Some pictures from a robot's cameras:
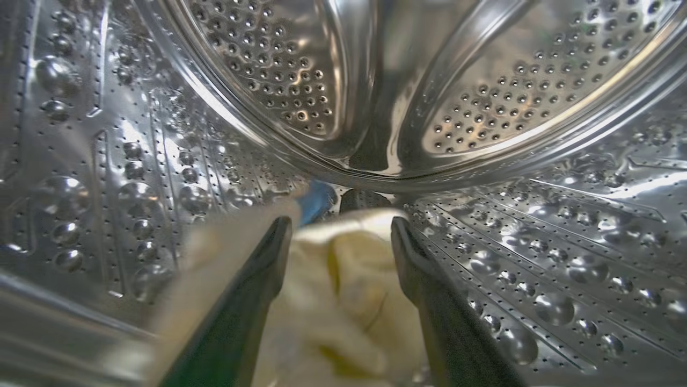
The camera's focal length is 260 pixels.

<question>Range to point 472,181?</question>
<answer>Point 472,181 is at a depth of 27.1 centimetres.</answer>
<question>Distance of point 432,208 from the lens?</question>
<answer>The camera sees point 432,208 at a depth of 27.6 centimetres.</answer>
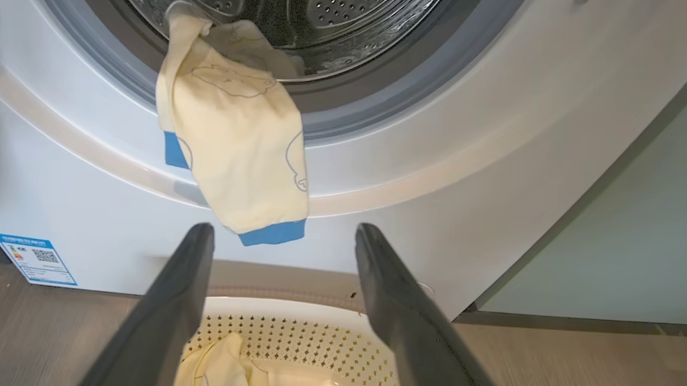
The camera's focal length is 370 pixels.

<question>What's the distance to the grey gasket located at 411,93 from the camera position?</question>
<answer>Seen from the camera, the grey gasket located at 411,93 lies at a depth of 29.5 centimetres.</answer>
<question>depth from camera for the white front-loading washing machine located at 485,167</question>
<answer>The estimated depth of the white front-loading washing machine located at 485,167 from the camera is 33.1 centimetres.</answer>
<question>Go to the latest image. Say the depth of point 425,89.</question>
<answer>Point 425,89 lies at roughly 29.5 centimetres from the camera.</answer>
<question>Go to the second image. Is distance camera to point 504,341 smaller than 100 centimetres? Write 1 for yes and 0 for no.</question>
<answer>1</answer>
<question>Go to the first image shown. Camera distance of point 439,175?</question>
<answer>The depth of point 439,175 is 28.6 centimetres.</answer>
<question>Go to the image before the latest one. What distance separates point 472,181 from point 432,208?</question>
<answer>A string stretched from point 472,181 to point 432,208 would measure 4.9 centimetres.</answer>
